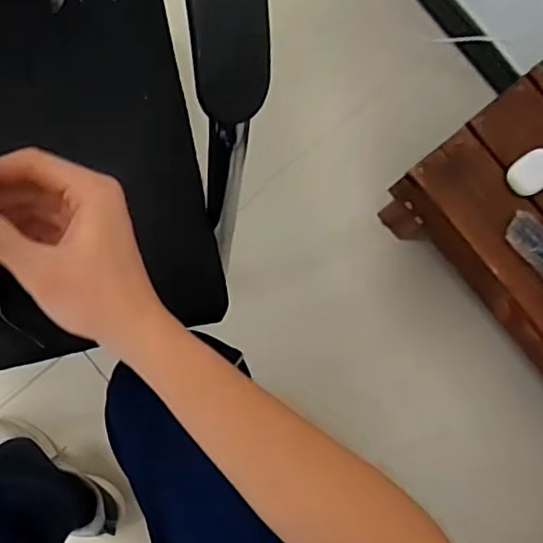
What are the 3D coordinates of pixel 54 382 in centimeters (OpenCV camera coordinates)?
(-36.3, 18.4, 88.7)

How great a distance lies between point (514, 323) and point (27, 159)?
753 millimetres

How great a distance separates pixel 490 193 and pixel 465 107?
0.235 meters

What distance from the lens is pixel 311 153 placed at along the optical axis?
109.8 centimetres

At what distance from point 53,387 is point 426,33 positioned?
836 millimetres

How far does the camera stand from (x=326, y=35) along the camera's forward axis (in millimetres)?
1063

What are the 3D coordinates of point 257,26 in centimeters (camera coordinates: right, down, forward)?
(-1.5, -13.6, 36.8)

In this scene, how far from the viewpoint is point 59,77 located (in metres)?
0.527

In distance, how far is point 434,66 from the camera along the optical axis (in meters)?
1.081

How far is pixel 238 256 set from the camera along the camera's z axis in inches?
48.84

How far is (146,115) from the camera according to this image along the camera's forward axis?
523 millimetres

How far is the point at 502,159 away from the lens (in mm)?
883

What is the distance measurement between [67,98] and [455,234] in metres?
0.548

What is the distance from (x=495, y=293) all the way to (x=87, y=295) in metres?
0.704

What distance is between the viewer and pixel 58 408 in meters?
0.885

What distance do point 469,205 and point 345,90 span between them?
311 millimetres

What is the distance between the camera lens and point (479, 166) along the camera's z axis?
87.0 centimetres

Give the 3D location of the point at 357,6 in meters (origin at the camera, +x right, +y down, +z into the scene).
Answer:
(0.115, -0.412, 1.084)
